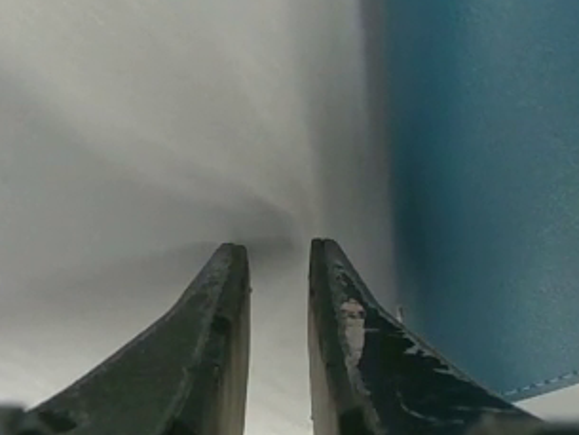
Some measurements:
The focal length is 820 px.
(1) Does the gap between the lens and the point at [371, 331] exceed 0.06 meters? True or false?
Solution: true
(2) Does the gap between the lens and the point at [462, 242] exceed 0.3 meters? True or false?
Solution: false
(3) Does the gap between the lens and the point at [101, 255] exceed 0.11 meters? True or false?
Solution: true
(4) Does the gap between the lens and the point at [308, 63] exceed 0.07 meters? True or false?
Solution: true
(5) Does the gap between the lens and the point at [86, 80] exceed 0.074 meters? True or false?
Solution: true
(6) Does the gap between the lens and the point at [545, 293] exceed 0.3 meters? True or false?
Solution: false
